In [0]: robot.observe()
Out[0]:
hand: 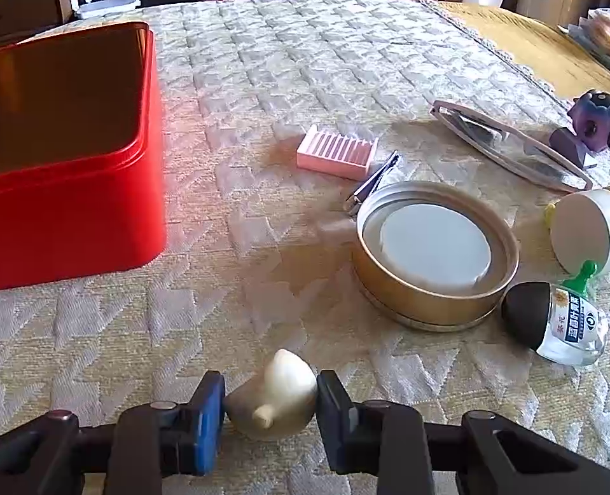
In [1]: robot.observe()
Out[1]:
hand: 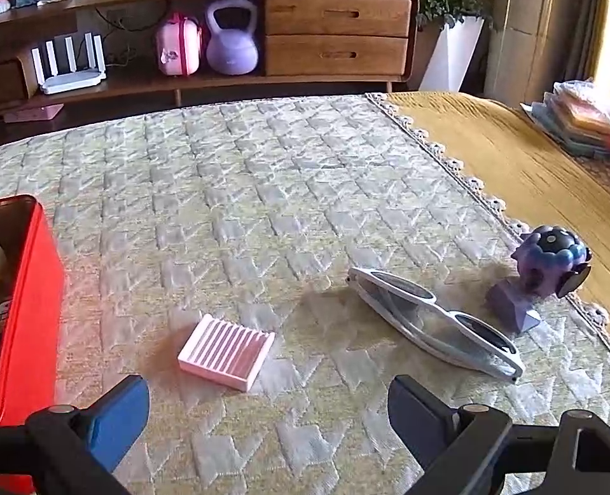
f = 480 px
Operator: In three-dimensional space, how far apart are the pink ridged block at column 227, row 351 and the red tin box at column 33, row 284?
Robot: 0.115 m
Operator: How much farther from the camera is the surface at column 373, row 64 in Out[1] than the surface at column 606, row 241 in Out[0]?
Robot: 1.357 m
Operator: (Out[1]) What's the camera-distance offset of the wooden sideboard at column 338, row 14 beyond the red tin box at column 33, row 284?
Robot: 1.196 m
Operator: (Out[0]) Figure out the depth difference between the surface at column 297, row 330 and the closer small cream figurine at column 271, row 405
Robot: 0.065 m
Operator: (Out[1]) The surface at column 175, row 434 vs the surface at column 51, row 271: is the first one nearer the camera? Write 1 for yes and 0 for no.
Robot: 1
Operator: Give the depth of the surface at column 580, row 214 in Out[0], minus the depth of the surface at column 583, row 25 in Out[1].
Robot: -1.123 m
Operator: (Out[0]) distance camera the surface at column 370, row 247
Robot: 0.203 m
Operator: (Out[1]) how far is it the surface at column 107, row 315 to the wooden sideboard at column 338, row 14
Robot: 1.423 m
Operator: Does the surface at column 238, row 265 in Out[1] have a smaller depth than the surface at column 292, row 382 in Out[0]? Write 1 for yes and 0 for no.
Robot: 0
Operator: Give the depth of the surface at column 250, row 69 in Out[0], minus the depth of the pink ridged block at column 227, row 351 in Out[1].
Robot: 0.115 m
